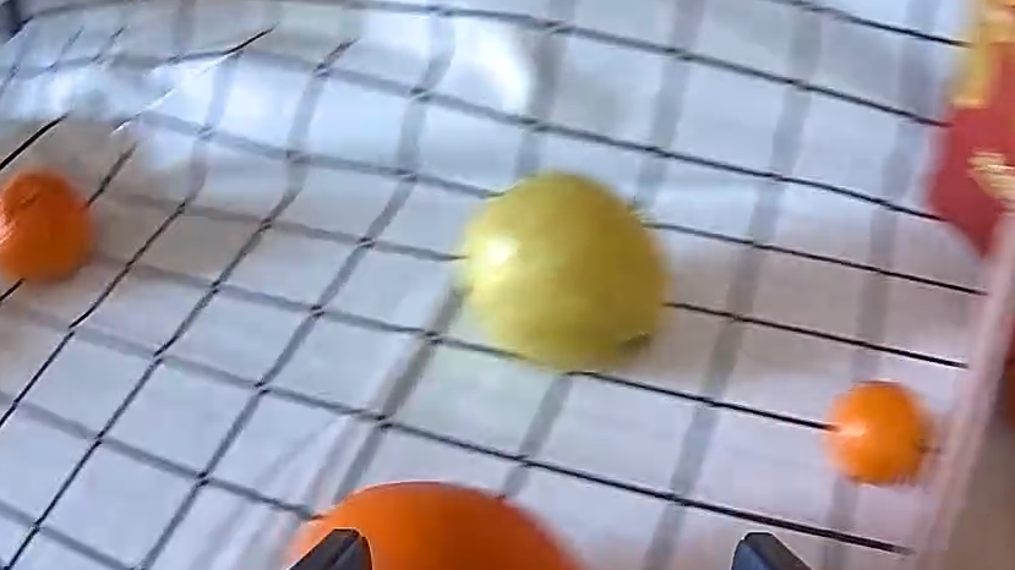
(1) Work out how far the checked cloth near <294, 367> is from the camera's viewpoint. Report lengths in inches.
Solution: Roughly 11.9 in
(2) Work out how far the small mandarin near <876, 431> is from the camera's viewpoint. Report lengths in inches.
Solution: Roughly 9.6 in
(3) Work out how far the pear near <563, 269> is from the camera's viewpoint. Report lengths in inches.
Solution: Roughly 10.0 in
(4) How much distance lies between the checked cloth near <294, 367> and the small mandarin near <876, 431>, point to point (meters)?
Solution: Roughly 0.188 m
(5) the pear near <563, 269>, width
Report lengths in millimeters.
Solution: Roughly 63 mm
